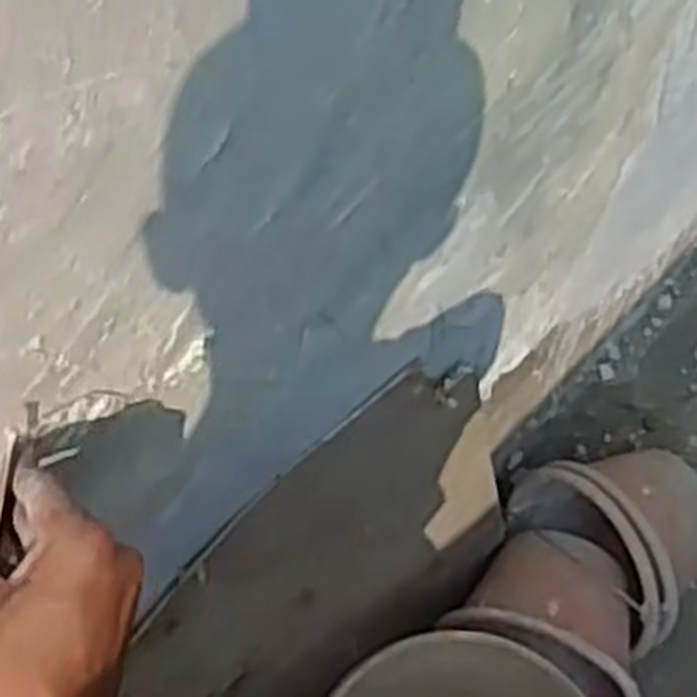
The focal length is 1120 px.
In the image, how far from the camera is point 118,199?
46.4 centimetres

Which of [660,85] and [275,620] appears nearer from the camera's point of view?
[660,85]

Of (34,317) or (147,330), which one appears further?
(147,330)

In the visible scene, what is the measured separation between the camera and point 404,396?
96.0 cm

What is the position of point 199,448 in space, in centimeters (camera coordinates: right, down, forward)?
(-9.5, 6.3, 72.3)

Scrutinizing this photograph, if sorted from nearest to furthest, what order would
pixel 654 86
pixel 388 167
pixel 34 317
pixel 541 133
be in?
pixel 34 317 < pixel 388 167 < pixel 541 133 < pixel 654 86

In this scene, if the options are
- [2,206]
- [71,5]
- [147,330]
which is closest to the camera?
[71,5]

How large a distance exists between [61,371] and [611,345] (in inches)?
47.55

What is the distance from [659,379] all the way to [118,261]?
52.19 inches

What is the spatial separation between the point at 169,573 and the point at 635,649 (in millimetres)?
782

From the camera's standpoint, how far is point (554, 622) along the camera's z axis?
132.6 cm

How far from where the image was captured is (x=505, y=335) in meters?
1.12

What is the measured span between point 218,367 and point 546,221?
16.18 inches

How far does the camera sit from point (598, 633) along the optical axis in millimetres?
1344

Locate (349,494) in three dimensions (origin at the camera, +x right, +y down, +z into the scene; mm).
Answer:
(1, 128, 1015)

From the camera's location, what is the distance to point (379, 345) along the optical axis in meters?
0.84

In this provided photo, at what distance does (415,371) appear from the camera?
37.08 inches

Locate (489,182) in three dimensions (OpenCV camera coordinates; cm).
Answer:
(10.0, -11.8, 78.5)

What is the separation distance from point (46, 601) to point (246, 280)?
21.5 cm

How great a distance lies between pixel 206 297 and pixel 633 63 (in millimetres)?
450

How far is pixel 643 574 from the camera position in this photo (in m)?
1.37

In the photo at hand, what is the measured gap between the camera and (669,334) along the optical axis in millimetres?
1668
